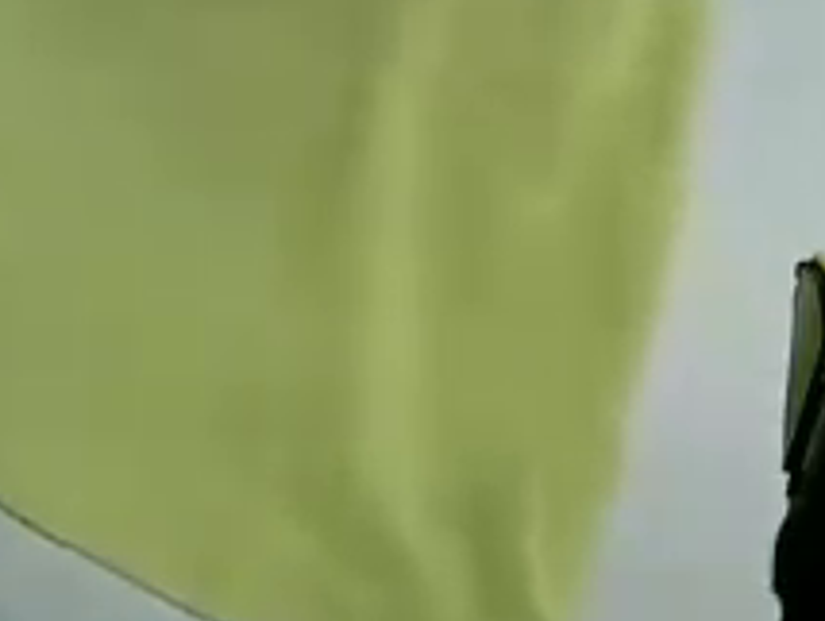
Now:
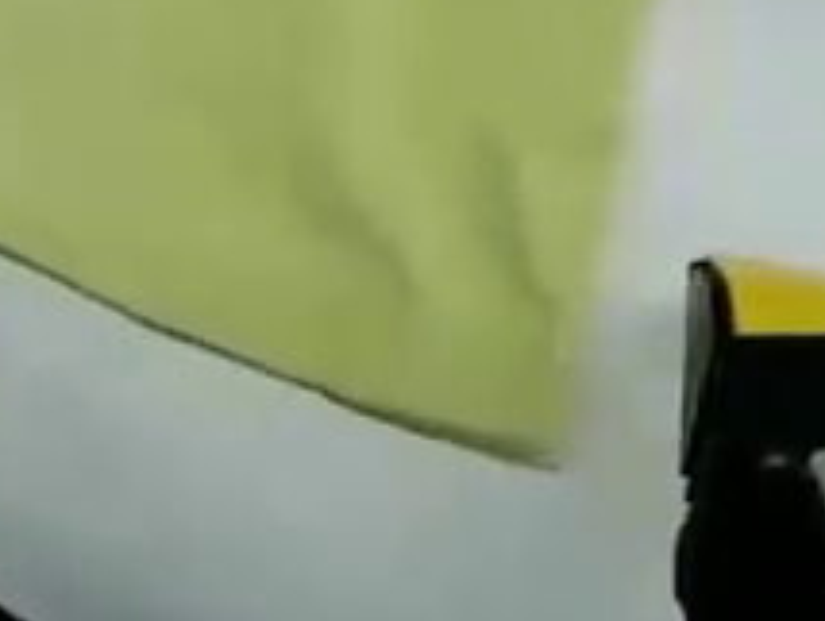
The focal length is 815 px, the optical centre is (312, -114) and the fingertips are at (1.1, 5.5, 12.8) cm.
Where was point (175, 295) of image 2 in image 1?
[193, 582]
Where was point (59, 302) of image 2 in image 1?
[87, 579]
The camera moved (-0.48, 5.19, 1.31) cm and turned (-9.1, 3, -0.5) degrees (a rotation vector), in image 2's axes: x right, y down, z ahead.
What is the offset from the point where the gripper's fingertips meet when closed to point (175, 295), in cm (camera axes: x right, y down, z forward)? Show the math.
Match in image 1: (193, 582)
Lens distortion: too large to triangulate
Depth by eye ≈ 13.3 cm
Right of the camera ≈ -2.5 cm
Down from the camera ≈ 7.4 cm
Offset = (right, down, depth) − fingertips = (-2.5, 7.4, 13.3) − (1.1, 5.5, 12.8) = (-3.6, 1.9, 0.5) cm
Is that point where the fingertips would close? no
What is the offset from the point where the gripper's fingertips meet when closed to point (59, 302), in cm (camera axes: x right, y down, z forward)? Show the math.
Match in image 1: (87, 579)
Lens distortion: too large to triangulate
Depth by eye ≈ 13.5 cm
Right of the camera ≈ -4.8 cm
Down from the camera ≈ 7.9 cm
Offset = (right, down, depth) − fingertips = (-4.8, 7.9, 13.5) − (1.1, 5.5, 12.8) = (-5.9, 2.4, 0.7) cm
Is that point where the fingertips would close? no
